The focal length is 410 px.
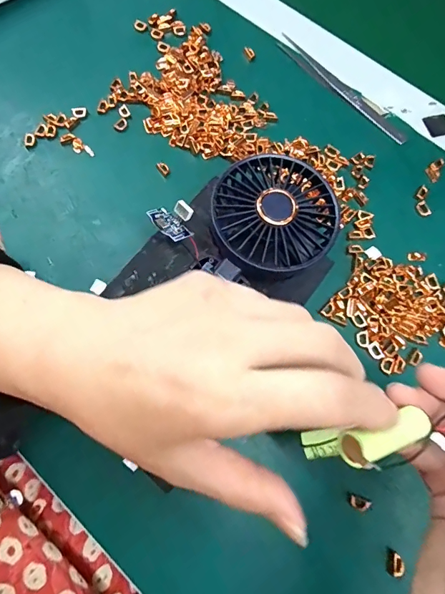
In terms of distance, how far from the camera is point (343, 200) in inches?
13.09

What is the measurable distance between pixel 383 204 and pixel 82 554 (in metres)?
0.340

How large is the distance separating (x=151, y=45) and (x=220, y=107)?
0.095 m

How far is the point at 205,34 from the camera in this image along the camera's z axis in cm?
35.6

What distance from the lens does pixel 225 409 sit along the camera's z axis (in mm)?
150

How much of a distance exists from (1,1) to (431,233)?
448mm

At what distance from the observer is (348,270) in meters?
0.323

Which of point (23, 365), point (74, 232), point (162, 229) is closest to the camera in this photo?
point (23, 365)

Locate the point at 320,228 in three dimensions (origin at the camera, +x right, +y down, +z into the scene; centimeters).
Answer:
(6.5, -4.8, 27.5)

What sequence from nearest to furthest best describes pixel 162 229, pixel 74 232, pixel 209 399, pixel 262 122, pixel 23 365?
pixel 209 399
pixel 23 365
pixel 162 229
pixel 74 232
pixel 262 122

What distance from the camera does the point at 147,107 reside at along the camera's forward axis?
332 millimetres

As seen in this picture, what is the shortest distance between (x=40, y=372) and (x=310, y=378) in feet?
0.369

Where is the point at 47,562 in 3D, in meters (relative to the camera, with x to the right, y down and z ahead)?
(-0.098, 0.145, 0.242)

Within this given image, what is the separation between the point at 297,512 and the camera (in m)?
0.189

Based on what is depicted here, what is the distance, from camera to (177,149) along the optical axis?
328 mm

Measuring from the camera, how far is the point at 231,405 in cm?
15.1

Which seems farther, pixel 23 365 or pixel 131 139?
pixel 131 139

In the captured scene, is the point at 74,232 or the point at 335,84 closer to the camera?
the point at 74,232

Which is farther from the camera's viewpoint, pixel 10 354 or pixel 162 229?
pixel 162 229

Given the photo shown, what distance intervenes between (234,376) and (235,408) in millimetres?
11

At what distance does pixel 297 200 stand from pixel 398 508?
20.8 cm

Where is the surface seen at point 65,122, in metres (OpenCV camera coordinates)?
(-0.135, -0.151, 0.323)

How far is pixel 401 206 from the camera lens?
13.42 inches
